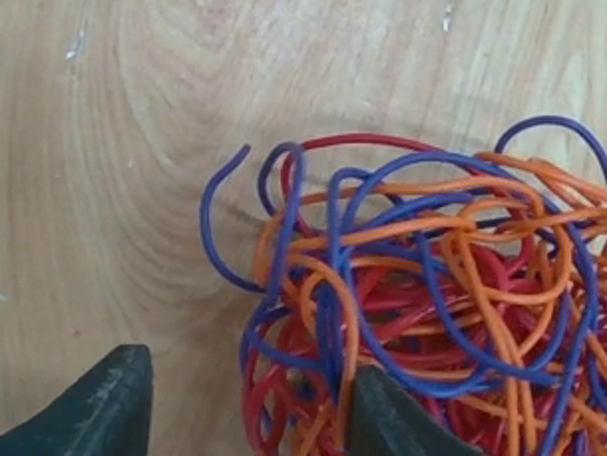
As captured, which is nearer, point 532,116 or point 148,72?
point 148,72

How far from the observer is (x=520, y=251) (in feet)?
0.585

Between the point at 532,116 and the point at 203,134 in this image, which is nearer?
the point at 203,134

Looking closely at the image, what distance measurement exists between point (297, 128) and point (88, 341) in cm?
6.7

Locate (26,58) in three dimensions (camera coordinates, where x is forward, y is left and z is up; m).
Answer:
(0.179, 0.058, 0.035)

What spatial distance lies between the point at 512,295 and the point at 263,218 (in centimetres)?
5.9

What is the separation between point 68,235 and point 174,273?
24 mm

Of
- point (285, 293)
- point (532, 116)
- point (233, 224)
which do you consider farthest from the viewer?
point (532, 116)

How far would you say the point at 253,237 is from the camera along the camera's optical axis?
19.5cm

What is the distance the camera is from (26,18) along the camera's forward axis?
0.587 ft

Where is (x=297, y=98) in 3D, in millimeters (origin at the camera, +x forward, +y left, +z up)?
(197, 2, 29)

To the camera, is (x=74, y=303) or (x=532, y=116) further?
(x=532, y=116)

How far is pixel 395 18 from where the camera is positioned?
204 mm

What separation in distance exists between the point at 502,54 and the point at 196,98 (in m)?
0.076

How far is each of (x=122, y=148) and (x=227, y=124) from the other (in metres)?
0.024

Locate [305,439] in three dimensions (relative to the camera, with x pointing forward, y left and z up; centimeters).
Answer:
(17.3, 0.0, -4.3)

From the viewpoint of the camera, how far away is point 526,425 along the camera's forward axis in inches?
6.68

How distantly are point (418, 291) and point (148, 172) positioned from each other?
64mm

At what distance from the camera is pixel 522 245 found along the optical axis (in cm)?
17.8

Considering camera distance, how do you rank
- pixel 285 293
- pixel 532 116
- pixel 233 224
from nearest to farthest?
pixel 285 293 → pixel 233 224 → pixel 532 116

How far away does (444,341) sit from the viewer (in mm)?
171

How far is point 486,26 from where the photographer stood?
0.211 metres

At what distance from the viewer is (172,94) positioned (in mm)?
189
